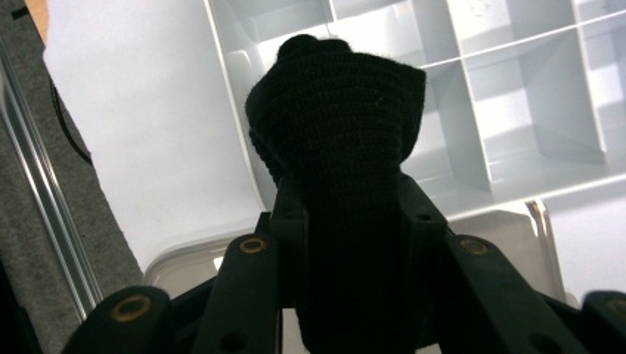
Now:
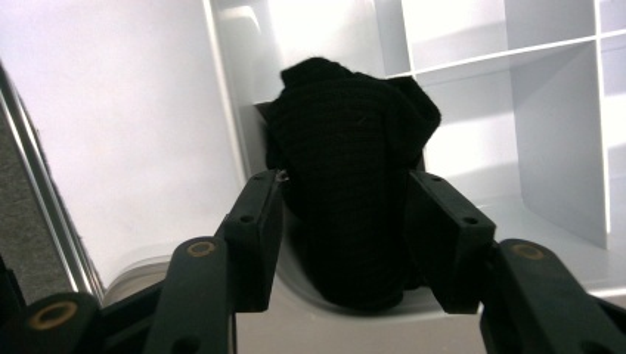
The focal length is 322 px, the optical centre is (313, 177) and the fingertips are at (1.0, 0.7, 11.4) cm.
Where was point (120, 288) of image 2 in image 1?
[155, 269]
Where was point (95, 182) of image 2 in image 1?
[133, 187]
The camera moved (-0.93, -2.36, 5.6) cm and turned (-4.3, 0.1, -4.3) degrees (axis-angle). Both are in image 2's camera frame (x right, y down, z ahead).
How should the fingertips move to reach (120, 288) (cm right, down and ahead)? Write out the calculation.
Match in image 1: (155, 269)
Lens distortion: small
Without the rotation = (155, 269) rotated by (4.3, -0.1, 4.3) degrees = (152, 232)
Disparity in y = 232 - 288 = -56 px
Pixels from centre = 232 - 177 = 55 px
Depth = (focal length * move down - pixels from centre * move ahead) / disparity = (322 * (-2.36) - 55 * 5.6) / (-56) = (-759.92 - 308) / (-56) = -1067.92 / (-56) = 19.1 cm
Right of the camera ~ -11.6 cm
Down from the camera ~ 6.7 cm
From the fingertips = (right, down, depth) - fingertips = (-11.6, 6.7, 19.1) - (1.0, 0.7, 11.4) = (-12.6, 6.0, 7.7) cm
Would the fingertips close on that exact spot? no
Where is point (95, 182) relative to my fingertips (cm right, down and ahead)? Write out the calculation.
Match in image 1: (133, 187)
Lens distortion: small
Without the rotation = (133, 187) rotated by (4.3, -0.1, 4.3) degrees = (133, 149)
Disparity in x = 133 - 95 = 38 px
Pixels from centre = 133 - 313 = -180 px
Depth = (focal length * move right - pixels from centre * move ahead) / disparity = (322 * (-0.93) - (-180) * 5.6) / 38 = (-299.46 - (-1008)) / 38 = 708.54 / 38 = 18.6 cm
Right of the camera = (x - centre x) * depth / focal length = (95 - 313) * 18.6 / 322 = -12.6 cm
Down from the camera = (y - centre y) * depth / focal length = (182 - 177) * 18.6 / 322 = 0.3 cm
From the fingertips = (right, down, depth) - fingertips = (-12.6, 0.3, 18.6) - (1.0, 0.7, 11.4) = (-13.6, -0.4, 7.2) cm
Would the fingertips close on that exact spot? no
